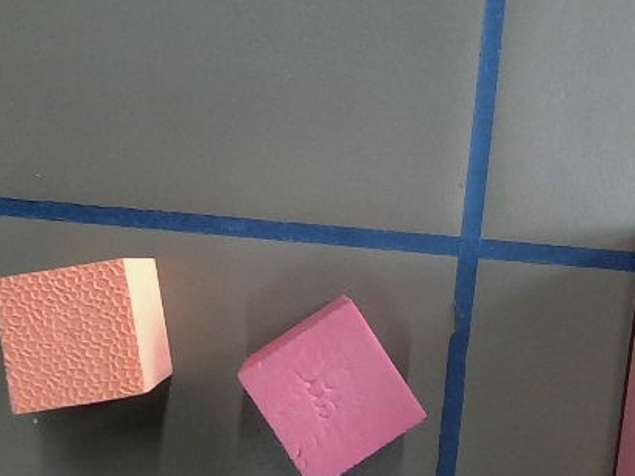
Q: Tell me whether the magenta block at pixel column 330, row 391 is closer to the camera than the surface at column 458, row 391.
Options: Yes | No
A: Yes
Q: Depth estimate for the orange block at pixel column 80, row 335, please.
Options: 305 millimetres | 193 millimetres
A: 305 millimetres
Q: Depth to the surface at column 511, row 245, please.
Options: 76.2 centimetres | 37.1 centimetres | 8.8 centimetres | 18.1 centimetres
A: 37.1 centimetres
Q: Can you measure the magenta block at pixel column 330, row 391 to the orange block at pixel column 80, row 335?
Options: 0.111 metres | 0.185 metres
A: 0.111 metres
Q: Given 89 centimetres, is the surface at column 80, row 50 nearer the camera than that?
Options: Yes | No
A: Yes
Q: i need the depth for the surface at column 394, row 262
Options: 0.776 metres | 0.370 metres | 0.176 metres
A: 0.370 metres
